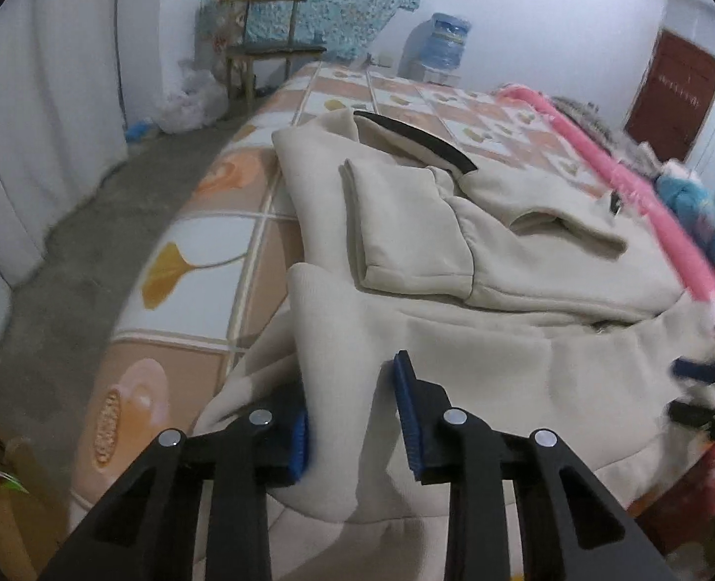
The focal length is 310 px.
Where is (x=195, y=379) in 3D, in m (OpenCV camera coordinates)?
(-0.074, 0.041, 0.121)

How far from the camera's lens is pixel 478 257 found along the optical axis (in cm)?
16.8

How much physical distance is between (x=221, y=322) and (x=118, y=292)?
2.600ft

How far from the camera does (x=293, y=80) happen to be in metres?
0.40

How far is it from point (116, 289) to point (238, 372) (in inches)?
32.90

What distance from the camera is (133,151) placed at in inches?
42.36

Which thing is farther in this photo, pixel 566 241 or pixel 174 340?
pixel 566 241

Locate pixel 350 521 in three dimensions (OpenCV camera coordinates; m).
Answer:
(-0.003, 0.085, 0.088)

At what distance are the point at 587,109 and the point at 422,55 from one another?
1.36 metres

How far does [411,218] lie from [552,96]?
89.5cm

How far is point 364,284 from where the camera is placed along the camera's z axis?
0.494ft

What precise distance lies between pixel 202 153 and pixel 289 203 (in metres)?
1.22

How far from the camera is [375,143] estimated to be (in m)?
0.24

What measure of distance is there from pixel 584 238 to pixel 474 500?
0.28 m

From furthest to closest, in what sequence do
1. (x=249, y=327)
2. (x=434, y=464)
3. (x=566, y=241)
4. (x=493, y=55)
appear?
(x=493, y=55), (x=566, y=241), (x=249, y=327), (x=434, y=464)

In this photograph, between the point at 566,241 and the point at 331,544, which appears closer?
the point at 331,544

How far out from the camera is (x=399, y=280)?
0.500 feet

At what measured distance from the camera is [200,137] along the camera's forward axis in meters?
1.19

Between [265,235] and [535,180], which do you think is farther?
[535,180]

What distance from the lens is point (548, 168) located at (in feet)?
1.23

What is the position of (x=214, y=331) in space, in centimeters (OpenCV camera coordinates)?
(-7.0, 2.0, 13.7)

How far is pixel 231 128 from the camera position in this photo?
1.26 m

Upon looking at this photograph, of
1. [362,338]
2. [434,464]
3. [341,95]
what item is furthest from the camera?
[341,95]
